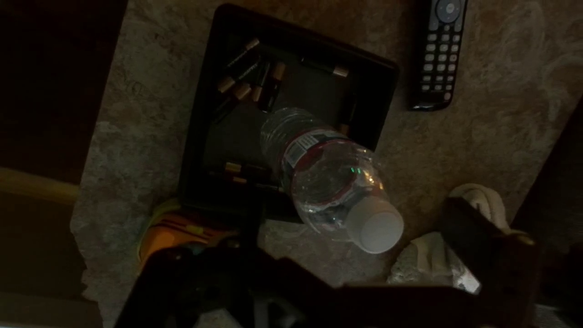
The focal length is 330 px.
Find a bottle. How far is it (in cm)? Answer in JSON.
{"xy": [326, 171], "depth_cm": 19.4}
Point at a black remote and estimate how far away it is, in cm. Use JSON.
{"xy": [440, 33], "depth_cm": 32.8}
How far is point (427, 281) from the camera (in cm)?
39.0
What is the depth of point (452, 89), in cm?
35.1
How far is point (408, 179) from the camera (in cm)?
40.1
